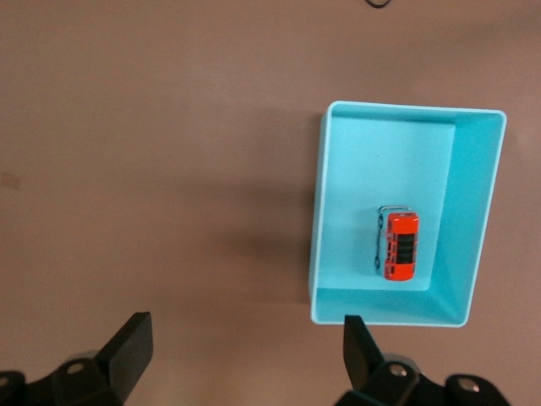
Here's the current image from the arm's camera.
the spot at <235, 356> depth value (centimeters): 59.5
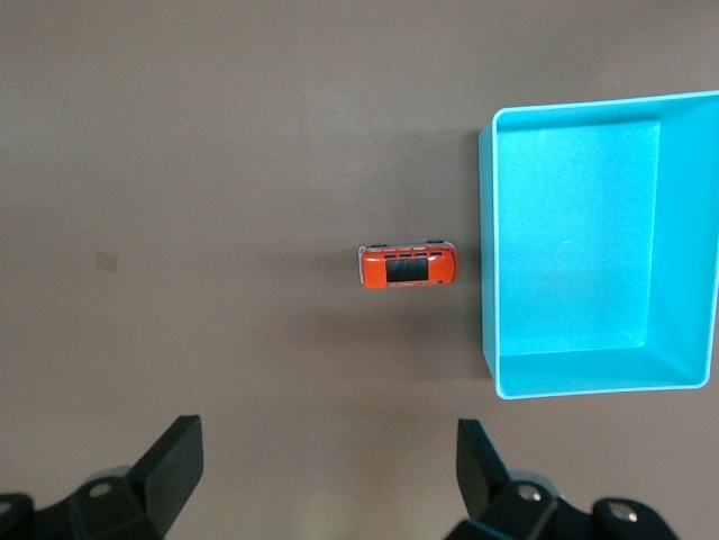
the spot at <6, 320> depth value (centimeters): 59.0
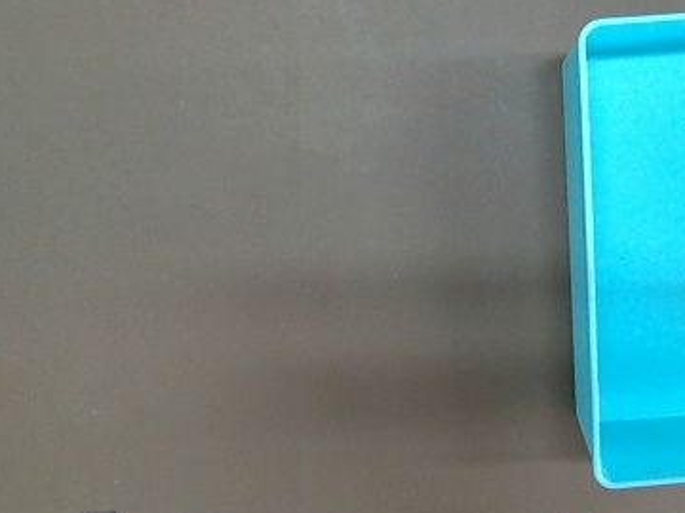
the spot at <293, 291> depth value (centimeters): 60.6
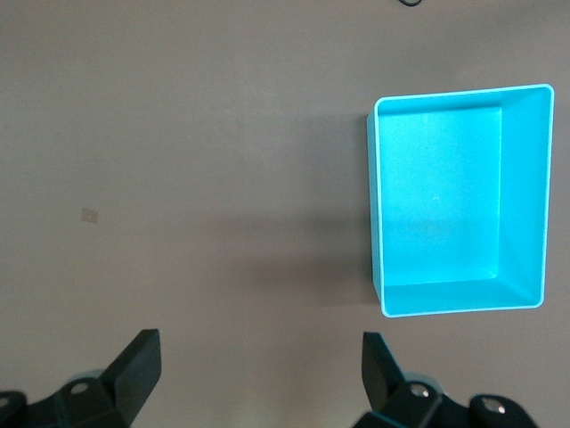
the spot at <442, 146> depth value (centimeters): 58.3
